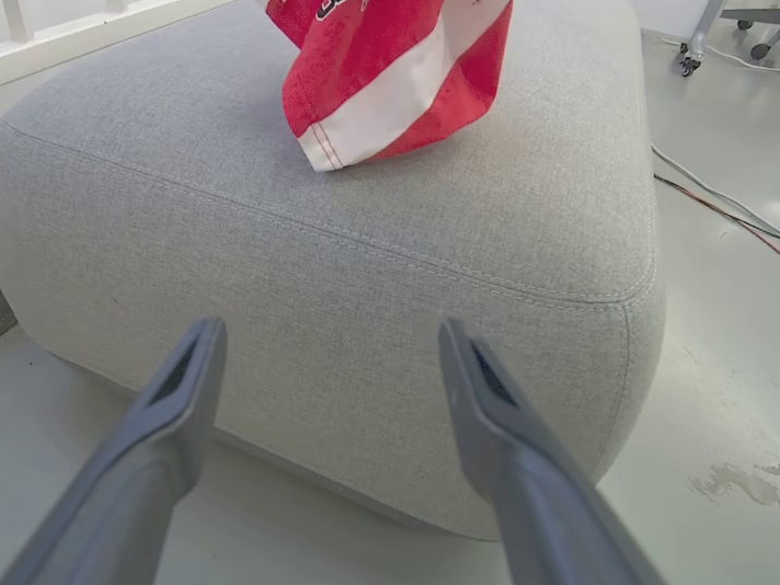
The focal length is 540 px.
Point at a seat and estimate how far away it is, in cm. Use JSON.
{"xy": [379, 259], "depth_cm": 31.9}
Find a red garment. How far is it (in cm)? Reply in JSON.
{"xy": [402, 37], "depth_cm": 30.5}
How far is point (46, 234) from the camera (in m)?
0.40
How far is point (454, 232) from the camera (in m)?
0.32
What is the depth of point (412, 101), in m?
0.32
